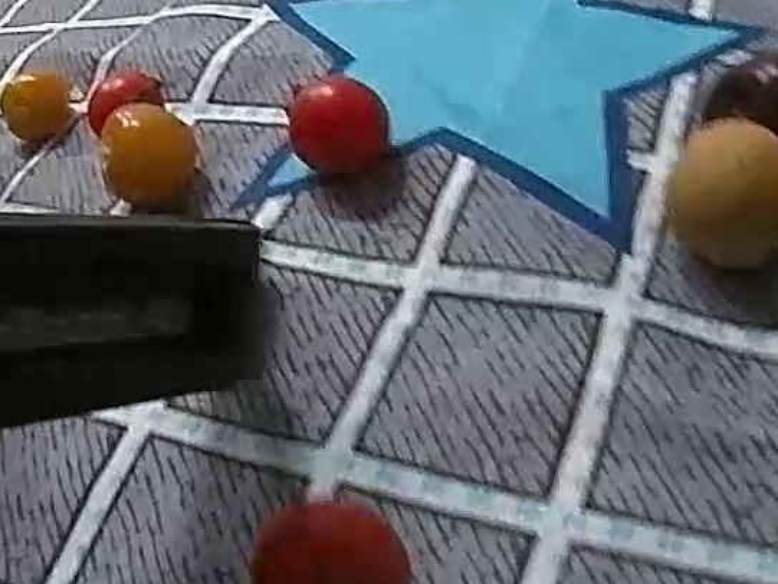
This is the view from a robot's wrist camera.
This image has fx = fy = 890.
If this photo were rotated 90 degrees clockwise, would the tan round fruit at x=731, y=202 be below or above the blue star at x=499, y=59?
below
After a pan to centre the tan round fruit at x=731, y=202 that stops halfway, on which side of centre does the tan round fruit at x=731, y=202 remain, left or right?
right
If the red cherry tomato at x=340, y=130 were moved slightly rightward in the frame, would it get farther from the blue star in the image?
no
